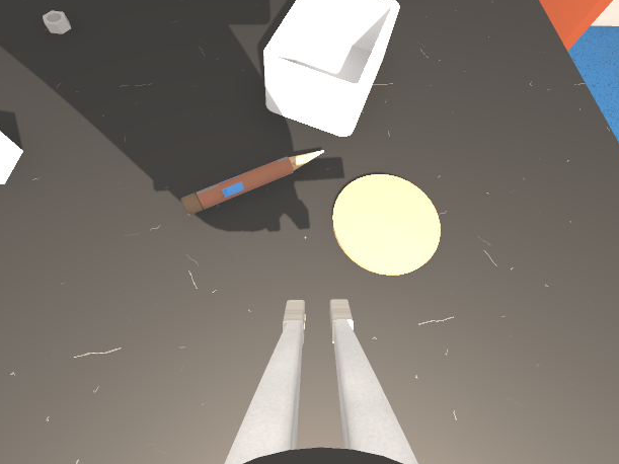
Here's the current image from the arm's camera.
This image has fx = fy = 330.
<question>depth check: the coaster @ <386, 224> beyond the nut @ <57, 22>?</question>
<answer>No.</answer>
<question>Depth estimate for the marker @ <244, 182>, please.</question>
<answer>~10.6 inches.</answer>
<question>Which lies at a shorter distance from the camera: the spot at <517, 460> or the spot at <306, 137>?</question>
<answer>The spot at <517, 460>.</answer>
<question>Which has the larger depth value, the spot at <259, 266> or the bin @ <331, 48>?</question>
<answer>The bin @ <331, 48>.</answer>
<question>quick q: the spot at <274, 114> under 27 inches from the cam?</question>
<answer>Yes.</answer>
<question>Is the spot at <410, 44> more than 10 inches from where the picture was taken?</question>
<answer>Yes.</answer>
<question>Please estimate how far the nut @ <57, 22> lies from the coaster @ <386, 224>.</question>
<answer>~14.7 inches.</answer>
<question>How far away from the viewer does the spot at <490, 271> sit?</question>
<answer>~10.8 inches.</answer>
